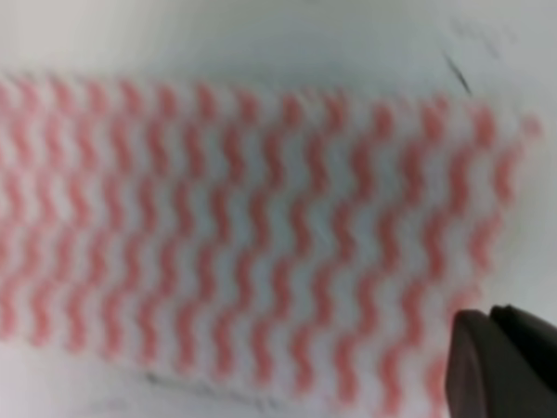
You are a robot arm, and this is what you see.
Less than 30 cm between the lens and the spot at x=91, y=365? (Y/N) Y
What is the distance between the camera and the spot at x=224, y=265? Looks like 19.7 cm.
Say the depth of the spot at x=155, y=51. Roughly 21.0 cm from the viewpoint.
